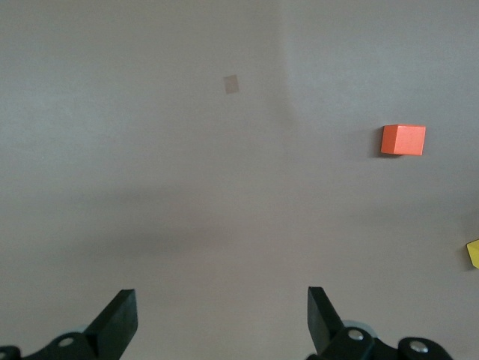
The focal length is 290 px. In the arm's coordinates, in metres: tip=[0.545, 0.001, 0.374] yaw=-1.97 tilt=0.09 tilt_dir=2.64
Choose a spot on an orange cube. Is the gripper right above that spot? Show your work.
Orange cube: at (403, 139)
Spot straight below the gripper: (238, 180)
Offset right in the picture: about 0.275 m
Offset up in the picture: about 0.074 m
Picture right, in the arm's axes = (cos(yaw), sin(yaw)) = (cos(-1.97), sin(-1.97)) = (-0.389, -0.921)
Picture up, in the arm's axes = (-sin(yaw), cos(yaw)) = (0.921, -0.389)
Move = offset right * picture right + offset up * picture up = 0.275 * (-0.389, -0.921) + 0.074 * (0.921, -0.389) = (-0.039, -0.282) m
Target = tip + move = (0.545, 0.001) + (-0.039, -0.282) = (0.506, -0.281) m
Distance to move = sqrt((-0.039)^2 + (-0.282)^2) = 0.285 m
Lined up (within 0.02 m)? 0.285 >= 0.02, so no
